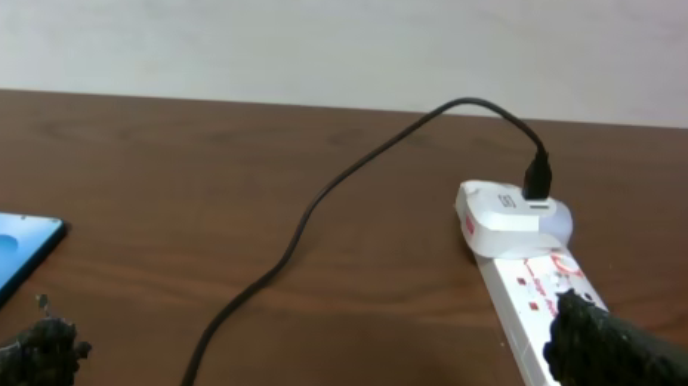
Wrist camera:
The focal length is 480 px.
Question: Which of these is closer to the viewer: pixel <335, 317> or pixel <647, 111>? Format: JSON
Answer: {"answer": "pixel <335, 317>"}

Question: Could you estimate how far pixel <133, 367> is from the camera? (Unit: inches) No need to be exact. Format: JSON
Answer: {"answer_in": 11}

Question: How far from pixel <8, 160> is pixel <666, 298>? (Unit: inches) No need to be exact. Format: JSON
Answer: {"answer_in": 23}

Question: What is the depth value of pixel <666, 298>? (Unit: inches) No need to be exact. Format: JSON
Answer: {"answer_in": 14}

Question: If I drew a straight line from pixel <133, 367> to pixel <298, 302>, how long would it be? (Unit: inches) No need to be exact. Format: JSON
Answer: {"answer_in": 4}

